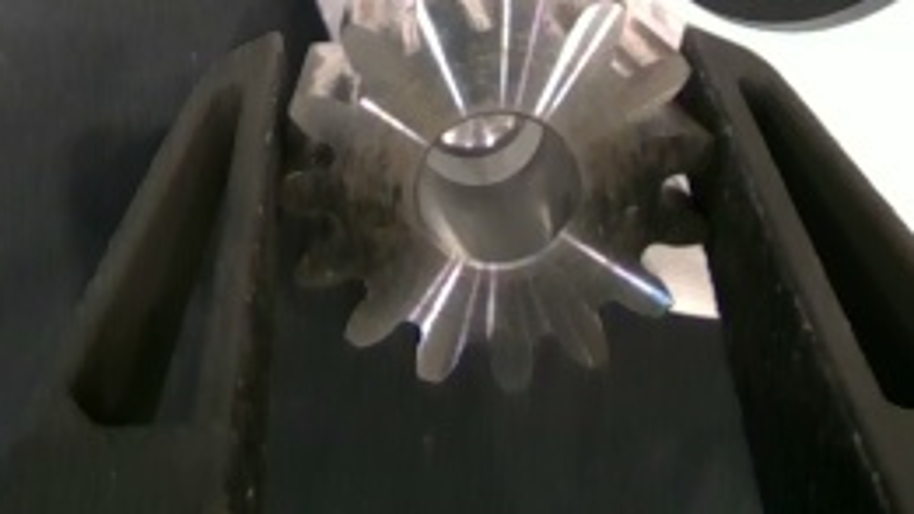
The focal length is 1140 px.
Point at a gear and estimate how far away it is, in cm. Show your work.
Location: (502, 138)
Edges: (309, 148), (672, 180)
Apparent size = √((672 - 309)² + (180 - 148)²) = 364 px
True size ≈ 3.5 cm
Distance from the camera = focal length × true size / apparent size = 1140 × 3.5 / 364 = 11.0 cm
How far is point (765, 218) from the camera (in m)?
0.092
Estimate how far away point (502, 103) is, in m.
0.105
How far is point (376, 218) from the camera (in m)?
0.108
